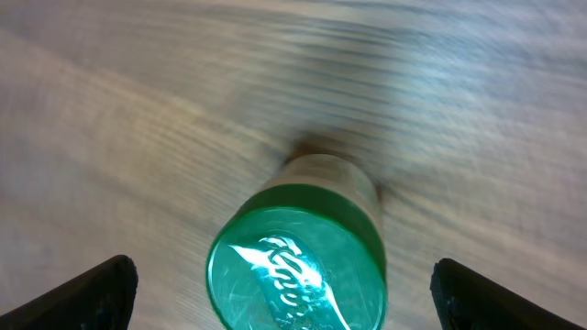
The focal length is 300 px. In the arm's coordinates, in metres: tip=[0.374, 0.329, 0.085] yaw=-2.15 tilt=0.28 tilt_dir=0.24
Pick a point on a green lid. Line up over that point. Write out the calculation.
Green lid: at (296, 267)
Spot straight below the gripper: (294, 262)
Offset right in the picture ≈ 0.001 m
Offset up in the picture ≈ -0.002 m
Picture right, in the arm's axes = (cos(yaw), sin(yaw)) = (cos(-2.15), sin(-2.15)) = (-0.547, -0.837)
Picture up, in the arm's axes = (-sin(yaw), cos(yaw)) = (0.837, -0.547)
Move = offset right · picture right + offset up · picture up = 0.001 · (-0.547, -0.837) + (-0.002) · (0.837, -0.547) = (-0.002, 0.000) m
New position = tip + move = (0.374, 0.329) + (-0.002, 0.000) = (0.372, 0.329) m
Distance to move = √((-0.002)² + 0.000²) = 0.002 m
Lined up before moving (within 0.02 m)? 0.002 < 0.02, so yes
